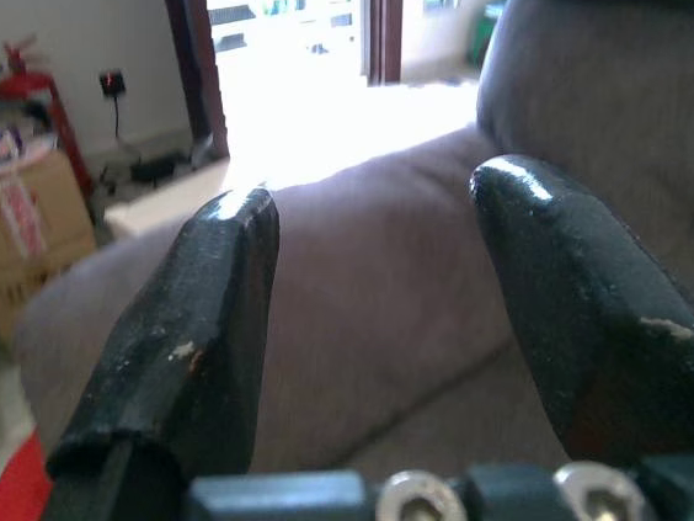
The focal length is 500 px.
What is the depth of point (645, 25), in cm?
50.0
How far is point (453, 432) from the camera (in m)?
0.428
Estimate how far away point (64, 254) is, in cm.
104.1
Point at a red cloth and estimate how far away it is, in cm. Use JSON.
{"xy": [20, 495], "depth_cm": 39.4}
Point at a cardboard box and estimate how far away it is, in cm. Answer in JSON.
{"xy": [4, 222], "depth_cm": 94.4}
